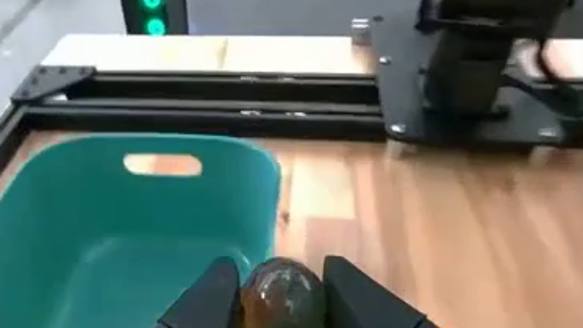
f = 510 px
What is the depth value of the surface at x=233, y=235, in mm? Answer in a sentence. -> The surface at x=233, y=235 is at a depth of 310 mm.
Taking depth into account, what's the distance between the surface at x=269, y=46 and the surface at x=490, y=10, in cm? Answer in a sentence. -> The estimated distance from the surface at x=490, y=10 to the surface at x=269, y=46 is 24.8 cm.
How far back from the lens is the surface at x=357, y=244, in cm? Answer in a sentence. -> The surface at x=357, y=244 has a depth from the camera of 34.0 cm.
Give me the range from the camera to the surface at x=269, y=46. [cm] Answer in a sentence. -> The surface at x=269, y=46 appears at a camera distance of 54.5 cm.
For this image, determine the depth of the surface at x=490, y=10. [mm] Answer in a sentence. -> The camera is separated from the surface at x=490, y=10 by 350 mm.
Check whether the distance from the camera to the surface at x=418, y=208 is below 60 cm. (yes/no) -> Yes
